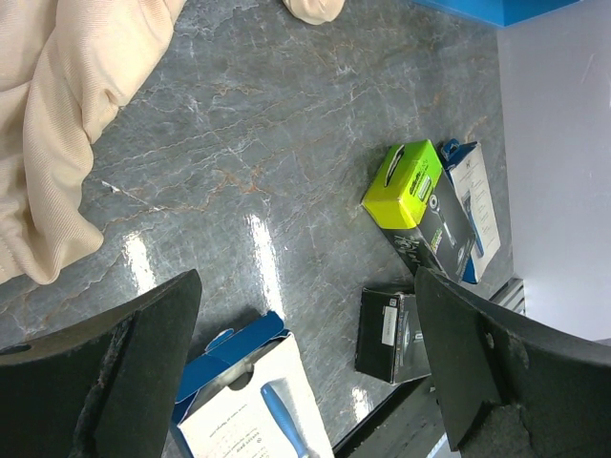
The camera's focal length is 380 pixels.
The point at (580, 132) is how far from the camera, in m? 0.678 meters
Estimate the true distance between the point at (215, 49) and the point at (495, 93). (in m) 0.599 meters
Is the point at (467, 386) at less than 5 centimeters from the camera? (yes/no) no
